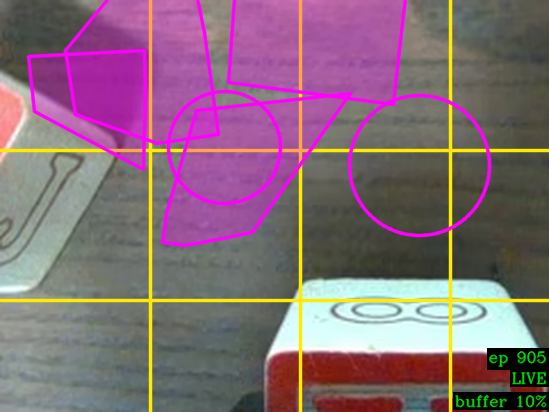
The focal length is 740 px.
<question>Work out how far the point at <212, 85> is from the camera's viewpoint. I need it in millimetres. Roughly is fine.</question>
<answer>~128 millimetres.</answer>
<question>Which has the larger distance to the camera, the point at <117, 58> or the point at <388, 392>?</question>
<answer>The point at <117, 58>.</answer>
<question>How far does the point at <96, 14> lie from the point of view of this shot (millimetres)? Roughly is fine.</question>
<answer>~134 millimetres.</answer>
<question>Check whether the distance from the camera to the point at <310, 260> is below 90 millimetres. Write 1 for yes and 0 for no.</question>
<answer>0</answer>
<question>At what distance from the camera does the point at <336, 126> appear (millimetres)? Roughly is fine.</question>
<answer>~124 millimetres.</answer>
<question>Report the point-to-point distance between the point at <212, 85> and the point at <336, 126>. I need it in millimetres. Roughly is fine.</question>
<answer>~22 millimetres.</answer>
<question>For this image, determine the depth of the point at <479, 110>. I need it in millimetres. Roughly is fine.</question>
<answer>~119 millimetres.</answer>
